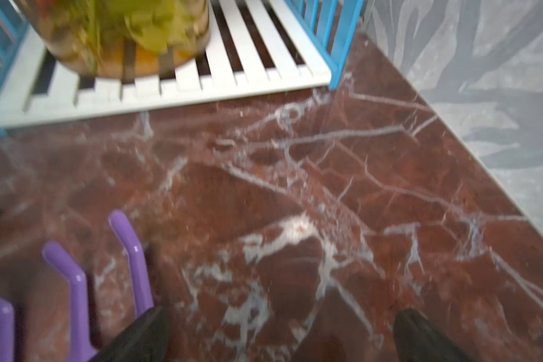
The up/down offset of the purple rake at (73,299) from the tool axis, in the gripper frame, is 2 cm down.
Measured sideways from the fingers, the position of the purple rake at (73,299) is 11 cm to the left.
